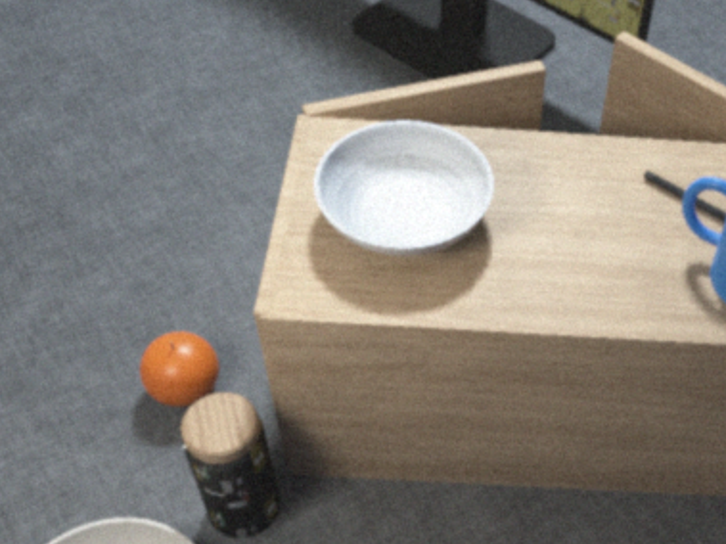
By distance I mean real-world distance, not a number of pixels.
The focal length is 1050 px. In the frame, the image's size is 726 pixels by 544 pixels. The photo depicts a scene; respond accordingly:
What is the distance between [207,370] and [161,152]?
13.55 inches

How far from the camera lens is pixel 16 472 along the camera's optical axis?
96.4 cm

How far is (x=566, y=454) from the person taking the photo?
0.873m

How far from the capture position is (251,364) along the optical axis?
1024mm

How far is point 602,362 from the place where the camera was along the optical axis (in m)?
0.766

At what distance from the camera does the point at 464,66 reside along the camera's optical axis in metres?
1.283

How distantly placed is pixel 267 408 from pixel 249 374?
4.3cm

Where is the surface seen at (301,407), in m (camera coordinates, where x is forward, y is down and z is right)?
(0.856, 0.109, -0.048)

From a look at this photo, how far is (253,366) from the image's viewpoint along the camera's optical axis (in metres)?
1.022

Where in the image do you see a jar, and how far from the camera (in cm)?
(230, 464), 81.3 cm

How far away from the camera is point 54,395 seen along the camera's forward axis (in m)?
1.014

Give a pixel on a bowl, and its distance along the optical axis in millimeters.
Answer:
(403, 186), 843 millimeters

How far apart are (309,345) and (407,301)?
3.17 inches

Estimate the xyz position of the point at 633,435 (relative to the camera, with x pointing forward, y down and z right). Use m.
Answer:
(0.840, 0.135, 0.222)

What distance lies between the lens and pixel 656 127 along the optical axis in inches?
38.96
